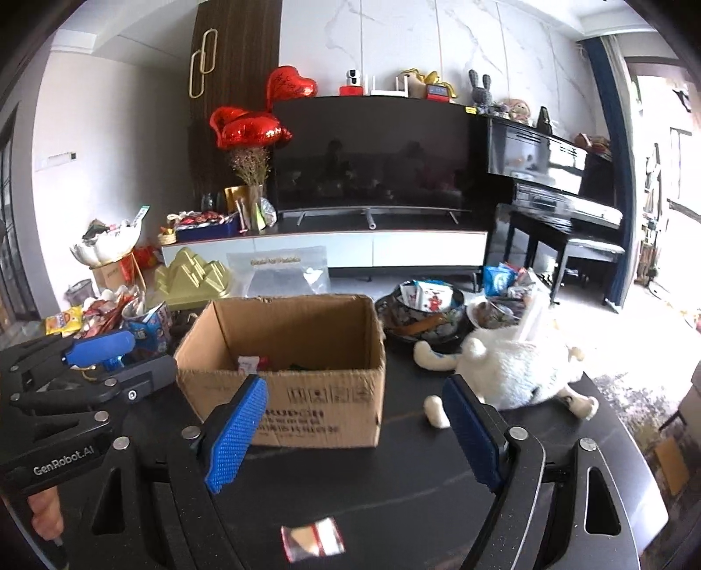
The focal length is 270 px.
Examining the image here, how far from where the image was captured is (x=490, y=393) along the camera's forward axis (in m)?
0.34

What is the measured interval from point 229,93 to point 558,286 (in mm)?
2420

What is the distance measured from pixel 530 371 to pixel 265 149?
63.63 inches

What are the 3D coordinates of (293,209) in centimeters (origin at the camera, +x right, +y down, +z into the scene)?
(-37.8, -57.3, 158.3)

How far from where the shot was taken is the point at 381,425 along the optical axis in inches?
13.93

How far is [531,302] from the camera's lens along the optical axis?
1.152 feet

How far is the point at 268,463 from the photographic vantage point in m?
0.29

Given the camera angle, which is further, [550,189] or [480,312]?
[550,189]

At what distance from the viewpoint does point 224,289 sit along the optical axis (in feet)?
1.64

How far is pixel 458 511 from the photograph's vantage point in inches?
9.01

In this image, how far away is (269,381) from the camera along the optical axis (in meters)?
0.24

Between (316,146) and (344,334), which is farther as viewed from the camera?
(316,146)

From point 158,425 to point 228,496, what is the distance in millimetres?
182

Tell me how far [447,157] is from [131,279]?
2.75m

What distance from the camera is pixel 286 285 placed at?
0.52m

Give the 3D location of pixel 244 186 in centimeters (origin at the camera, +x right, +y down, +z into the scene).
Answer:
(-68.1, -71.5, 146.1)

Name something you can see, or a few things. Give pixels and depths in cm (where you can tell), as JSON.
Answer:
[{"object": "open cardboard box", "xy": [285, 373]}, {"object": "dark snack bowl", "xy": [394, 307], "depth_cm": 52.8}, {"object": "small red-and-silver snack packet", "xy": [313, 537]}, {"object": "white plush toy", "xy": [517, 373], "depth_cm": 32.1}]

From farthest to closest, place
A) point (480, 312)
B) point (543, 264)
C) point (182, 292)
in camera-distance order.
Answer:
point (543, 264)
point (480, 312)
point (182, 292)
